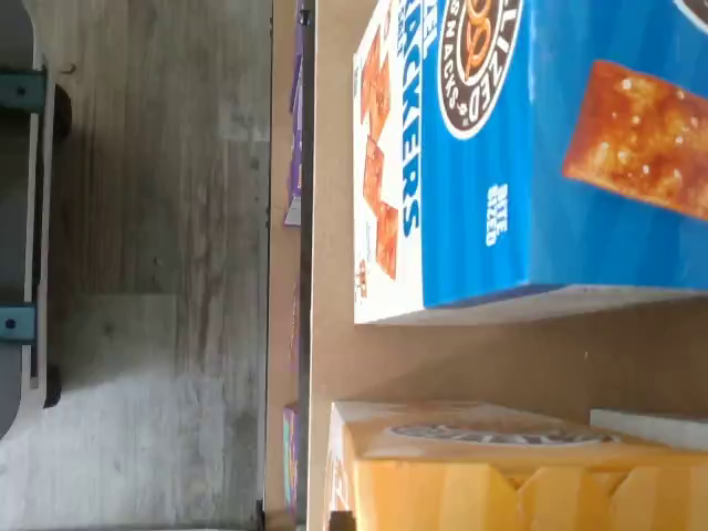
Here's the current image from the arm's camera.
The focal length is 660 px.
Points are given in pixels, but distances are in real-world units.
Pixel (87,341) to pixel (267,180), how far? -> around 36.4 centimeters
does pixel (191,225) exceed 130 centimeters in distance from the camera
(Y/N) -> N
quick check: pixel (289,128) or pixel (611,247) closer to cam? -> pixel (611,247)
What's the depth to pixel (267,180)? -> around 107.2 centimeters
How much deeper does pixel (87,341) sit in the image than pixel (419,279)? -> around 78.2 centimeters
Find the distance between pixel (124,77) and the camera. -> around 105.4 centimeters
